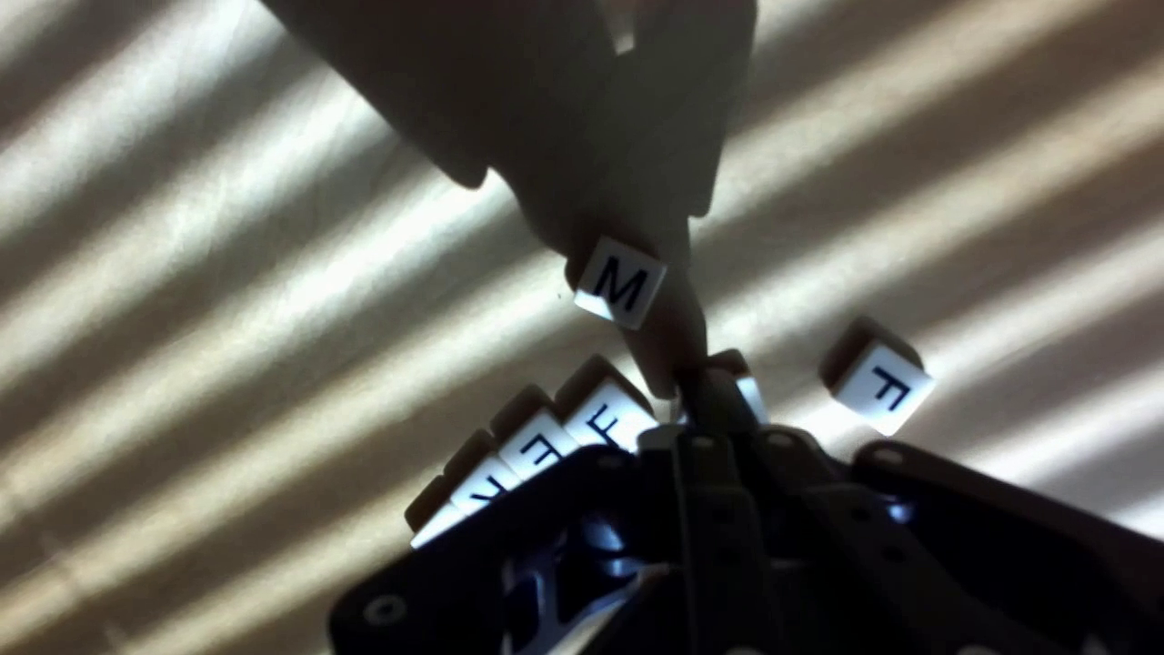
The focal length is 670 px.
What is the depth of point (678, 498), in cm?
10.3
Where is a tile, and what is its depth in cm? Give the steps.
Location: (620, 283)
Opposite edges: (585, 268), (653, 299)
Size in pixels = √((653 - 585)² + (299 - 268)²) = 75 px
Physical size ≈ 1.8 cm
Depth = focal length × physical size / size in pixels = 670 × 1.8 / 75 = 16.1 cm
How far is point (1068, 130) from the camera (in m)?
0.153
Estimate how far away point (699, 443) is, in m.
0.128
